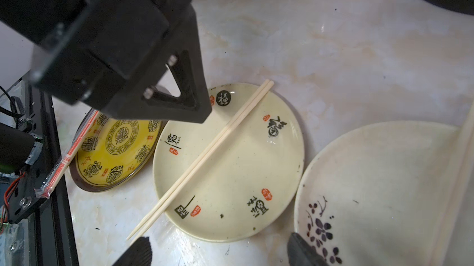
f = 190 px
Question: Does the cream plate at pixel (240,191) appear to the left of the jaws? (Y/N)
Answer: N

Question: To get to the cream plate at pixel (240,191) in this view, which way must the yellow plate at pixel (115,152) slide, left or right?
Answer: right

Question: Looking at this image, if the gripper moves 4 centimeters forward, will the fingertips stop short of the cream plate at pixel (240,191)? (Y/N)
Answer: Y

